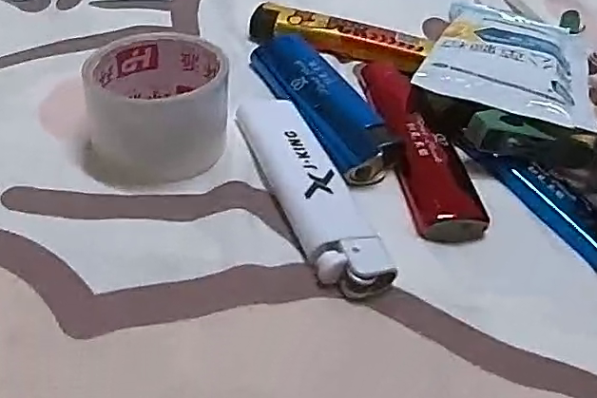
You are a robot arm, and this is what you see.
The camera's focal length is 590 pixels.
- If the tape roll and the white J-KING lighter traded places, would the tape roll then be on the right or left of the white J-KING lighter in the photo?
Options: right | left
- right
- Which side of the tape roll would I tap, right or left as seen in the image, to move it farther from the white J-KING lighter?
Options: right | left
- right
